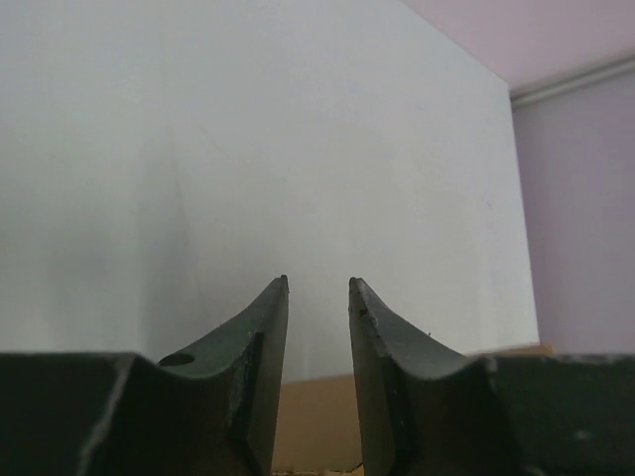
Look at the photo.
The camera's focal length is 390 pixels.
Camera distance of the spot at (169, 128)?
The spot at (169, 128) sits about 0.232 meters away.
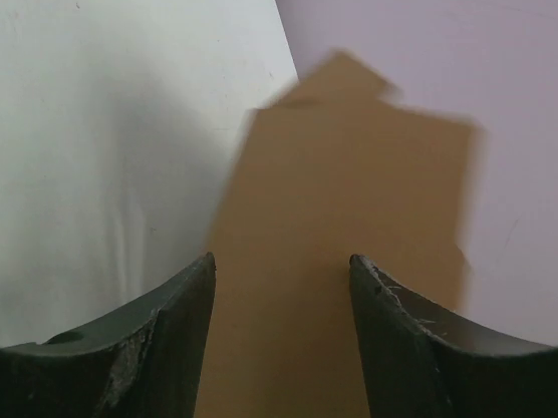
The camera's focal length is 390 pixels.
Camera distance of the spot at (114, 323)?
The spot at (114, 323) sits about 0.083 meters away.
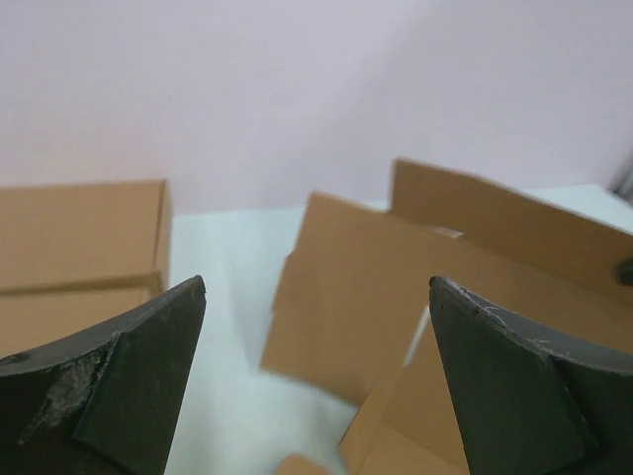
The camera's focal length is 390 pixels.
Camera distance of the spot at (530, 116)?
The spot at (530, 116) sits about 0.615 meters away.
